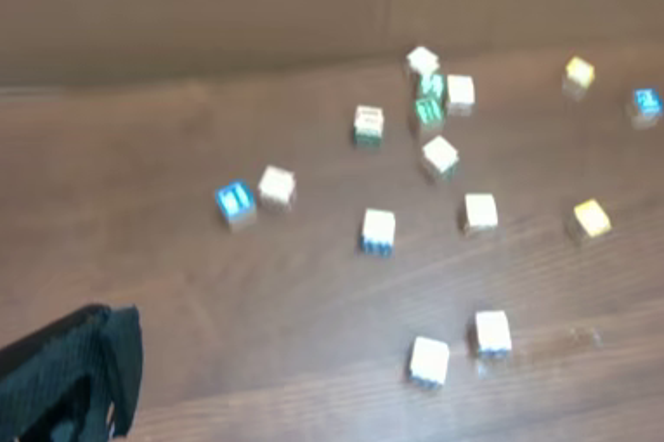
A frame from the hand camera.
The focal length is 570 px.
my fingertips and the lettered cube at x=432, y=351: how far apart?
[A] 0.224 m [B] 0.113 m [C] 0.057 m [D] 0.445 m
D
